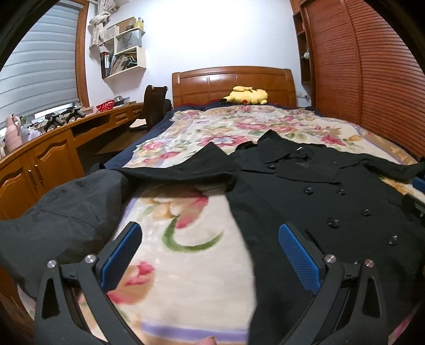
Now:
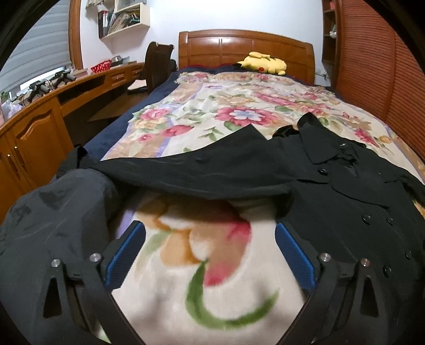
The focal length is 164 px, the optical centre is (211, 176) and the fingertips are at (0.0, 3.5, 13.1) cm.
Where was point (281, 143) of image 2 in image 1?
[239, 153]
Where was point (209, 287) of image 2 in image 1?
[178, 229]
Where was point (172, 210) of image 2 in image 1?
[160, 194]
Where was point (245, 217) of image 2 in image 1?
[205, 194]
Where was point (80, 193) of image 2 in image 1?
[106, 179]
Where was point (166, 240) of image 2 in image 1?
[156, 208]
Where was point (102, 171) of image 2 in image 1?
[119, 170]
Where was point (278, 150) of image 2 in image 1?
[232, 157]
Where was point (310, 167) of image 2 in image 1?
[260, 165]
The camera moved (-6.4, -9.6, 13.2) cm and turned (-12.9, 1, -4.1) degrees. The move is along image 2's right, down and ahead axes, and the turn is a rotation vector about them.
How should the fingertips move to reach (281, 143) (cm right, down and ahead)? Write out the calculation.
In image 1: (239, 153)
Lens distortion: too large to triangulate
Depth by eye ≈ 31.1 cm
Right of the camera ≈ 14.5 cm
Down from the camera ≈ -6.9 cm
Offset = (right, down, depth) - fingertips = (14.5, -6.9, 31.1) - (0.0, 3.5, 13.1) = (14.5, -10.4, 18.0) cm
Would the fingertips close on that exact spot? no
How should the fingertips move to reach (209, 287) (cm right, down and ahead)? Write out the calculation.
In image 1: (178, 229)
Lens distortion: too large to triangulate
Depth by eye ≈ 14.7 cm
Right of the camera ≈ -0.2 cm
Down from the camera ≈ 12.0 cm
Offset = (right, down, depth) - fingertips = (-0.2, 12.0, 14.7) - (0.0, 3.5, 13.1) = (-0.2, 8.5, 1.6) cm
Would the fingertips close on that exact spot? no
